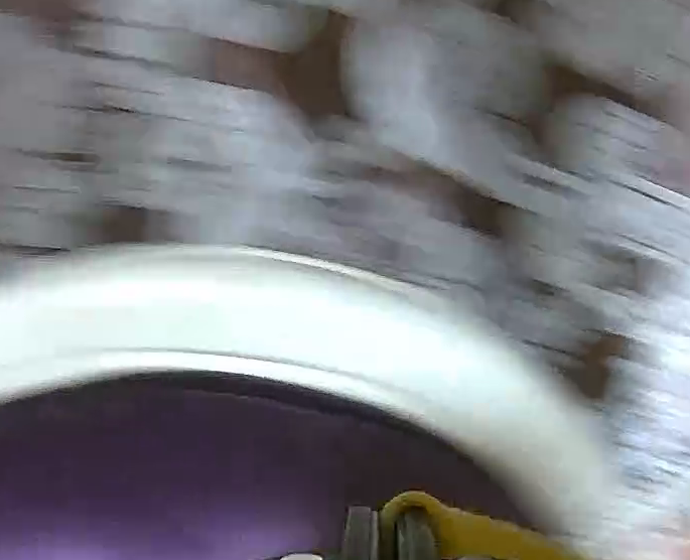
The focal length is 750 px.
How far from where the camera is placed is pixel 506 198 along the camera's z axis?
281 millimetres

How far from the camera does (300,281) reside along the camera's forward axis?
0.282 meters

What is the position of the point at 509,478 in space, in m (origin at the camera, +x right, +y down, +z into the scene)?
(0.067, 0.080, 0.293)

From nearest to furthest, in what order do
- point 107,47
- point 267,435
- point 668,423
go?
1. point 107,47
2. point 267,435
3. point 668,423

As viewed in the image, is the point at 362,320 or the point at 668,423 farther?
the point at 668,423

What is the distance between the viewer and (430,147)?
0.911 feet

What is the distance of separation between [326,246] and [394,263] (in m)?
0.028

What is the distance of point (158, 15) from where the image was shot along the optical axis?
9.37 inches

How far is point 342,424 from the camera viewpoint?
27.9cm

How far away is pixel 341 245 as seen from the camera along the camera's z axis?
0.291m

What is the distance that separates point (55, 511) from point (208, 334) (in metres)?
0.093

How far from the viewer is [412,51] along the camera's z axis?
259 millimetres

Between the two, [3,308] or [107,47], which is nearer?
[107,47]

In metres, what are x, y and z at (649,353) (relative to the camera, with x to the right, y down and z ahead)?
(0.128, 0.029, 0.297)

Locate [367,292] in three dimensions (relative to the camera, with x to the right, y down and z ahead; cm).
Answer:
(0.8, 0.5, 28.5)

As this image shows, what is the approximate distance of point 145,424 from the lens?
0.272m

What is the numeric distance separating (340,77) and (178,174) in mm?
68

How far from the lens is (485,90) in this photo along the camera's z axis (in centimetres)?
25.9

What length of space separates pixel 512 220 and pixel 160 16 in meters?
0.150

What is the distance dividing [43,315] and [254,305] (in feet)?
0.271

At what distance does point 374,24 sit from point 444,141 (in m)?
0.052

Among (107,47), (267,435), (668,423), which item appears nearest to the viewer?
(107,47)
